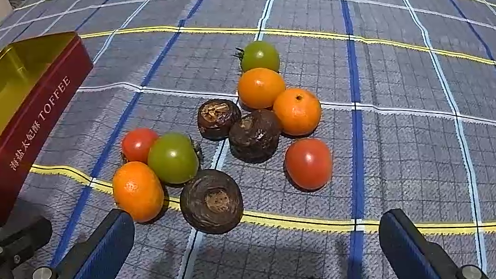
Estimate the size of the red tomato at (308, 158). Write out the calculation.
Real size ≈ 3.5 cm
Opposite edges: (308, 138), (308, 190)
Apparent size = 190 - 138 = 52 px
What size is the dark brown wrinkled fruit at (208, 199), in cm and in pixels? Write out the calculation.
Real size ≈ 4.0 cm
Opposite edges: (190, 180), (234, 226)
Apparent size = sqrt((234 - 190)^2 + (226 - 180)^2) = 64 px
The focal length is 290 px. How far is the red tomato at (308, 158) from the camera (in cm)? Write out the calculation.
Distance from the camera = focal length * real size / apparent size = 290 * 3.5 / 52 = 19.5 cm
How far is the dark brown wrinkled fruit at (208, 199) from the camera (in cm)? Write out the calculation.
Distance from the camera = focal length * real size / apparent size = 290 * 4.0 / 64 = 18.1 cm
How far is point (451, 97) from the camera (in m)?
0.247
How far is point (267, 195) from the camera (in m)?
0.200
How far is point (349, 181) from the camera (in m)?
0.202
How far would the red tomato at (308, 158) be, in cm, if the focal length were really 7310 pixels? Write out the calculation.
Distance from the camera = focal length * real size / apparent size = 7310 * 3.5 / 52 = 492.0 cm
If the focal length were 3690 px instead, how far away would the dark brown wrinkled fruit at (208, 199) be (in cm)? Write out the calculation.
Distance from the camera = focal length * real size / apparent size = 3690 * 4.0 / 64 = 230.6 cm
